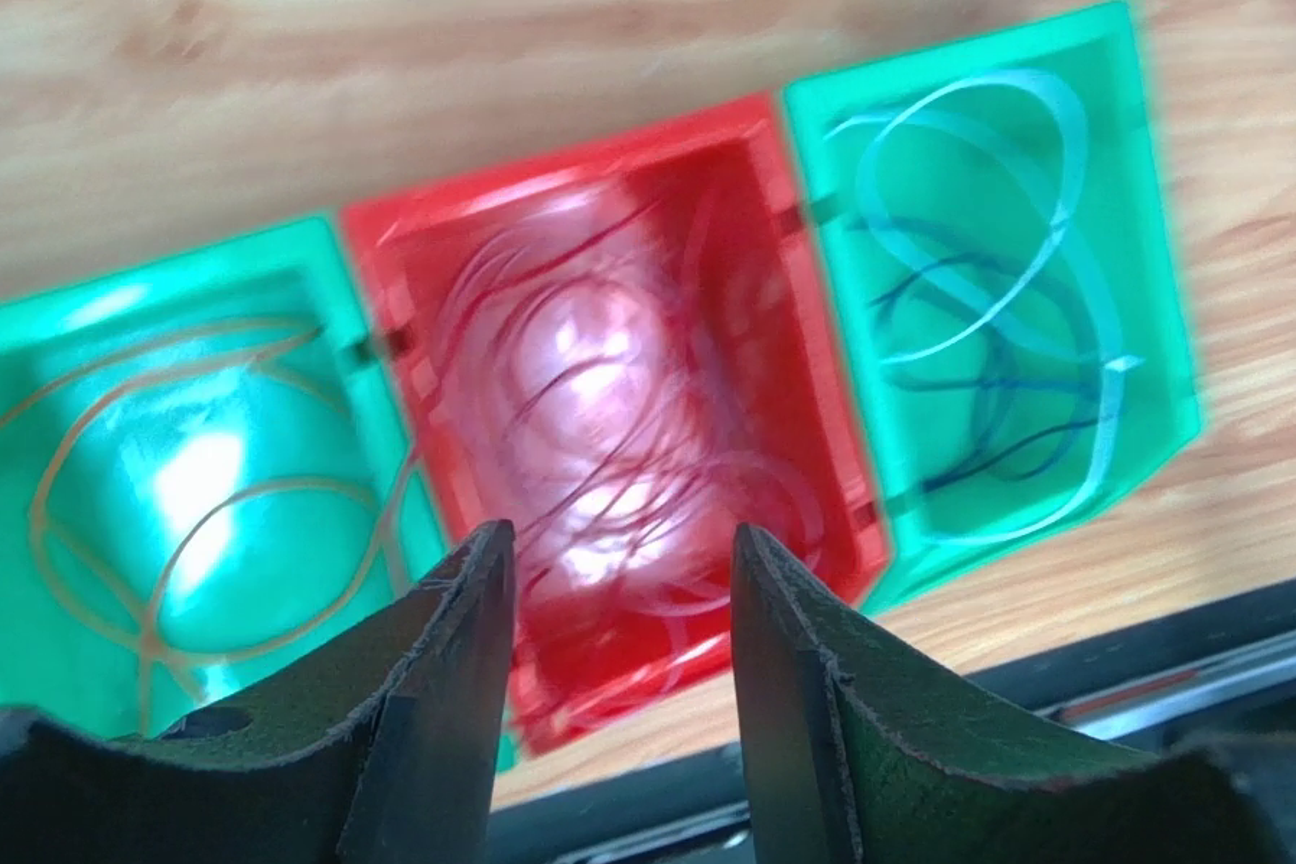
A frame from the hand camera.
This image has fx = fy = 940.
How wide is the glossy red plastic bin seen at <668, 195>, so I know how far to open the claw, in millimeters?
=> I'd estimate 118 mm.
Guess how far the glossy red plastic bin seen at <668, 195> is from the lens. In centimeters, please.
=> Roughly 32.2 cm from the viewpoint.
